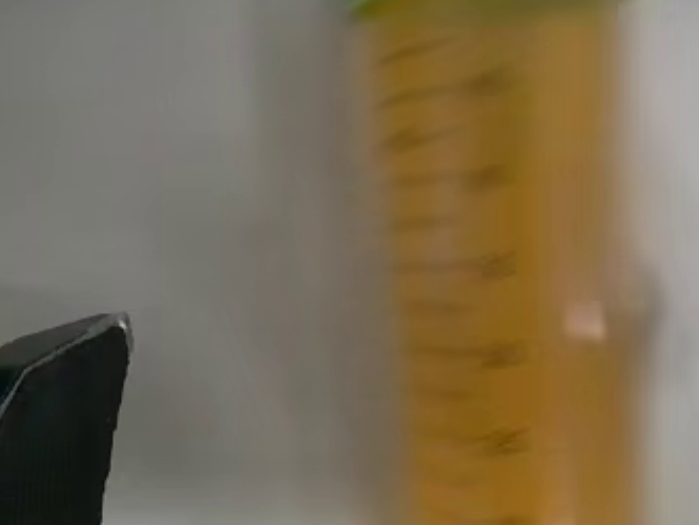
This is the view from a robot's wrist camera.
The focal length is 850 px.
- point column 491, row 459 z-depth: 9.7 cm.
- point column 154, row 242 z-depth: 11.3 cm.
- point column 563, row 442 z-depth: 9.7 cm.
- point column 226, row 86 z-depth: 11.1 cm.
